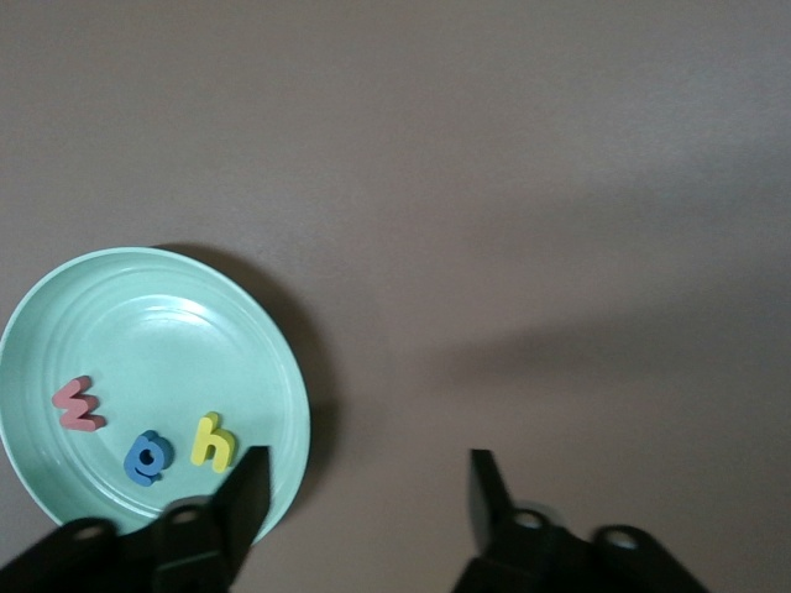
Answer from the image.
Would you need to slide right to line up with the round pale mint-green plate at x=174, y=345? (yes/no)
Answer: No.
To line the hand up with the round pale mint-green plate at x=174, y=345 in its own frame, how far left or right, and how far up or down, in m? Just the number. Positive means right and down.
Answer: (-0.129, -0.024)
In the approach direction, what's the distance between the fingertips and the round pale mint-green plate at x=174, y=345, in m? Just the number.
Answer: 0.134
